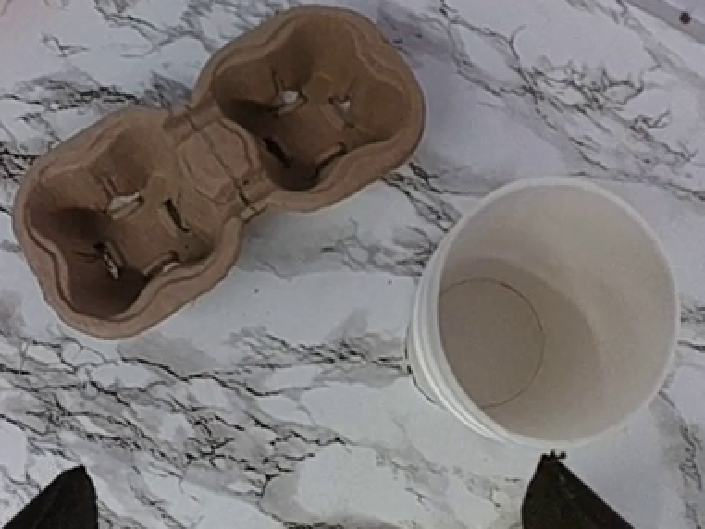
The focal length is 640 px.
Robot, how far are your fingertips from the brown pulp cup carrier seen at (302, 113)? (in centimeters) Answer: 28.6 cm.
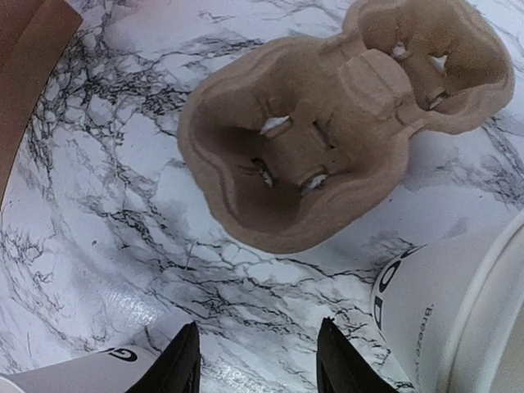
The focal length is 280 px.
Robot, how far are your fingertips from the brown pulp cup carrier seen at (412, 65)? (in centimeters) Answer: 19.7 cm.
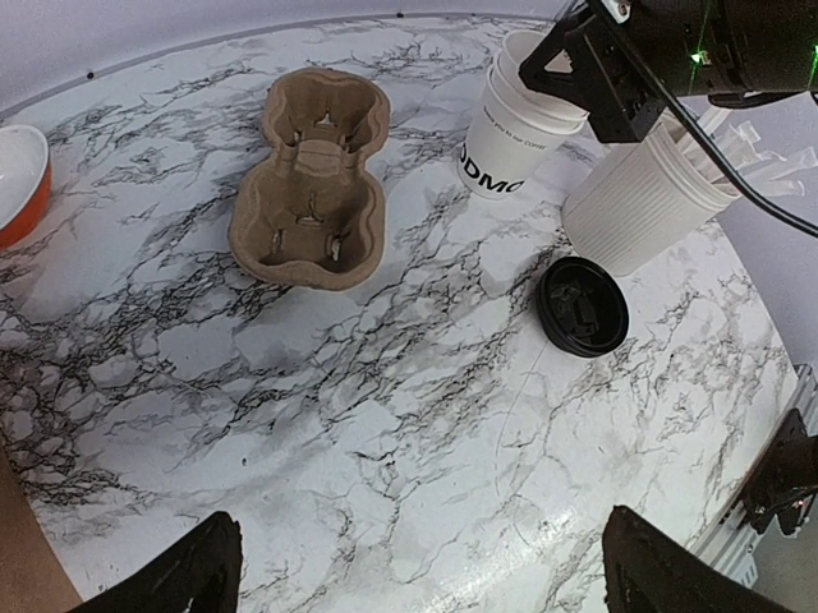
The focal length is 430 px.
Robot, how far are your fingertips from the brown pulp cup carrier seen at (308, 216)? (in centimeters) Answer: 28.4 cm.
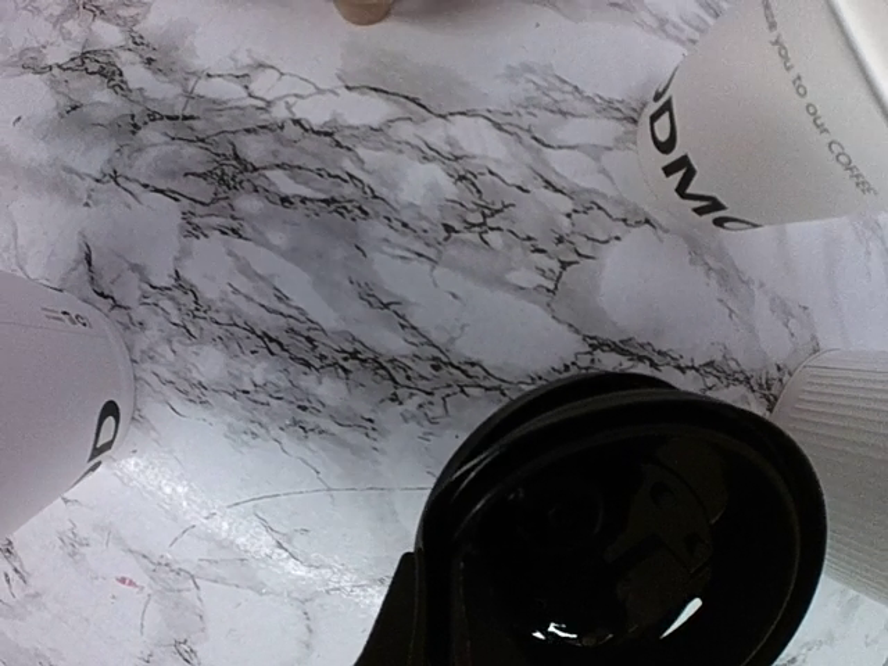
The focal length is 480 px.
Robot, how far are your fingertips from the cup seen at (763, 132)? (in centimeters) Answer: 13.4 cm.
